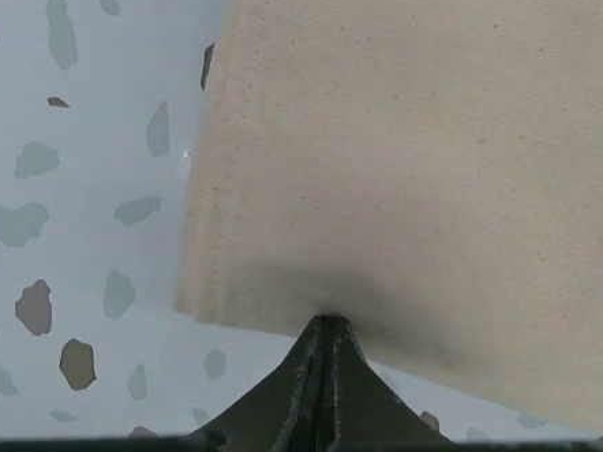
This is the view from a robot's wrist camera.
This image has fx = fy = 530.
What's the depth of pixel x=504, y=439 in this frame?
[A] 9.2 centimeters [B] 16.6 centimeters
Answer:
B
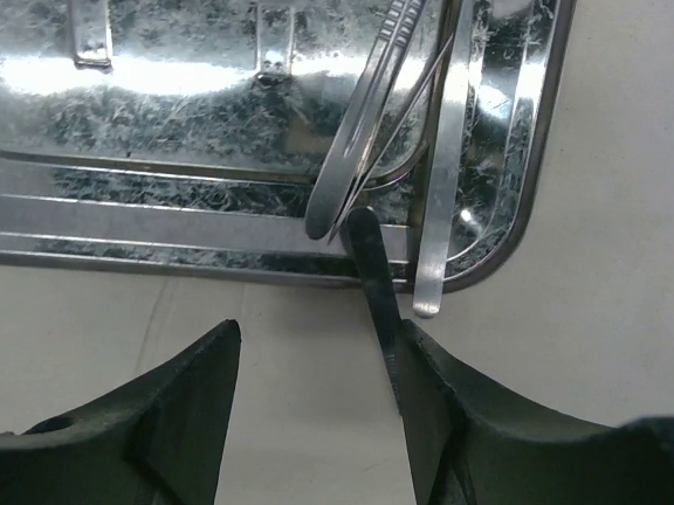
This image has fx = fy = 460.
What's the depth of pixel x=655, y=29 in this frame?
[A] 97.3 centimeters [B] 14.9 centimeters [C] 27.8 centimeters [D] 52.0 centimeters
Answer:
B
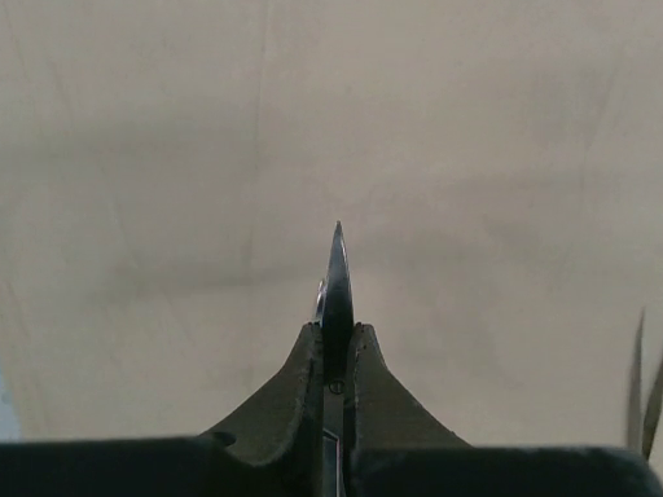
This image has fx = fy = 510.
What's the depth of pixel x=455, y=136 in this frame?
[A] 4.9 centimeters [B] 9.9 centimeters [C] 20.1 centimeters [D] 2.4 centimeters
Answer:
C
